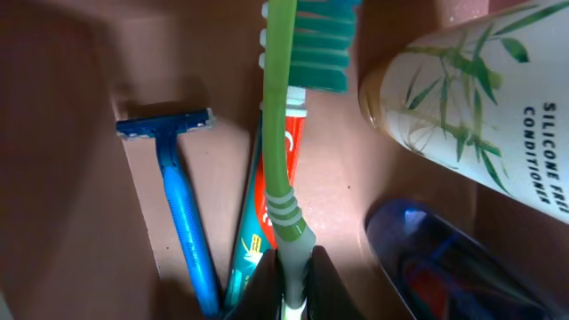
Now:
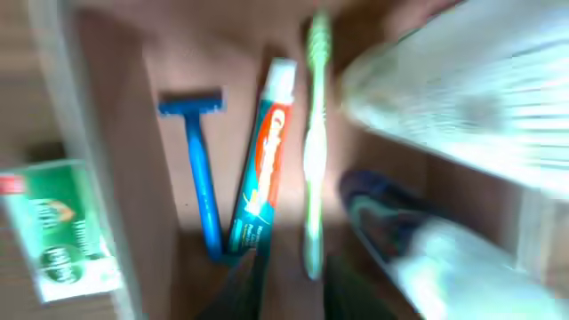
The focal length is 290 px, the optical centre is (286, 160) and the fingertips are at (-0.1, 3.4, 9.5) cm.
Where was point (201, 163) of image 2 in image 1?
[183, 201]
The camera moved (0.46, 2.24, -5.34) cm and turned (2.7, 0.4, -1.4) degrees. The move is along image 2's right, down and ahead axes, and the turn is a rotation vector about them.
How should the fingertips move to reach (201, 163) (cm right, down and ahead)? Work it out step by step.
Same point in image 1: (183, 201)
Lens distortion: small
With the camera's turn undone = (183, 201) rotated by (-2.7, -0.4, 1.4) degrees = (179, 213)
Shift in y = 213 - 163 = 50 px
Pixels from centre = 213 - 160 = 53 px
Depth = (focal length × move down - pixels from centre × move ahead) / shift = (290 × 2.24 - 53 × (-5.34)) / 50 = (649.6 - (-283.02)) / 50 = 932.62 / 50 = 18.7 cm
Right of the camera = (x - centre x) × depth / focal length = (201 - 286) × 18.7 / 290 = -5.5 cm
Down from the camera = (y - centre y) × depth / focal length = (163 - 160) × 18.7 / 290 = 0.2 cm
Offset = (right, down, depth) - fingertips = (-5.5, 0.2, 18.7) - (-0.1, 3.4, 9.5) = (-5.4, -3.2, 9.2) cm
Between the fingers? no
